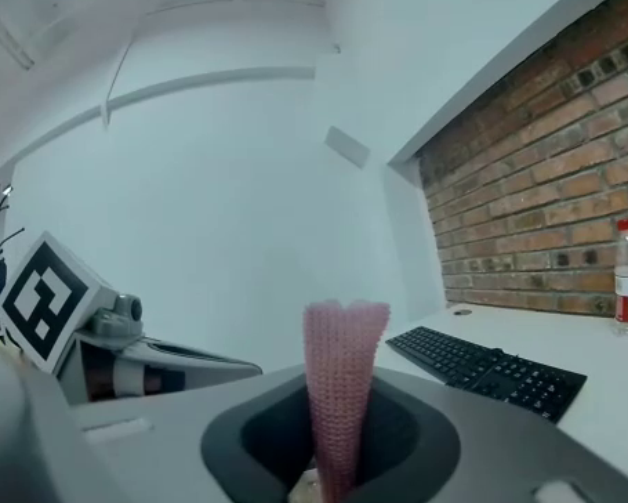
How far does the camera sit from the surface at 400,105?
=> 26.5 in
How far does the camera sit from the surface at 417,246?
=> 33.1 in
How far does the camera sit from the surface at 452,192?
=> 27.6 in
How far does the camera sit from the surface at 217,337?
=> 32.9 in
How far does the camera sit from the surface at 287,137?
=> 38.7 in
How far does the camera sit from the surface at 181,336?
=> 32.3 in
